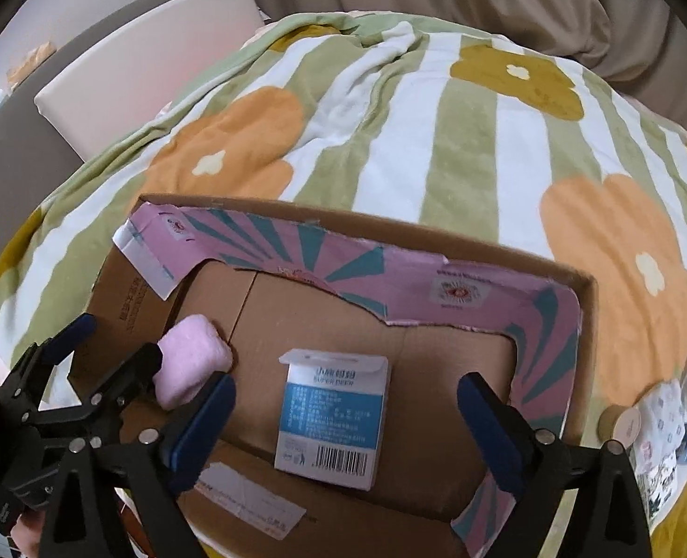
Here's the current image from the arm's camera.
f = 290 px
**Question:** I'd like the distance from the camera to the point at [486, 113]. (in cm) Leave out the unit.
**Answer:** 28.1

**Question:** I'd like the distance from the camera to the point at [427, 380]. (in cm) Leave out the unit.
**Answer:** 17.8

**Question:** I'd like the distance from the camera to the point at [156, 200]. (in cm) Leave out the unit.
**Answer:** 19.0

